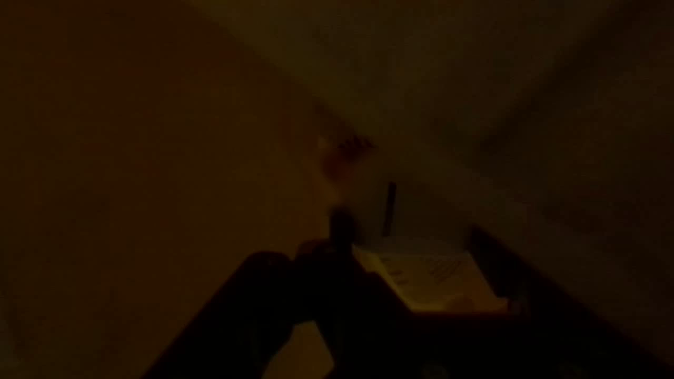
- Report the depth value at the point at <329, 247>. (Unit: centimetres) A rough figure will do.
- 12 centimetres
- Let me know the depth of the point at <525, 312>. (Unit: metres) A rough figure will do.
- 0.09 metres
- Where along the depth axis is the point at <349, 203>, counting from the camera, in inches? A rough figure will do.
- 6 inches
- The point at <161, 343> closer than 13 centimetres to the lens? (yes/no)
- no
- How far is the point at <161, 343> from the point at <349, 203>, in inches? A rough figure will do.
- 6 inches
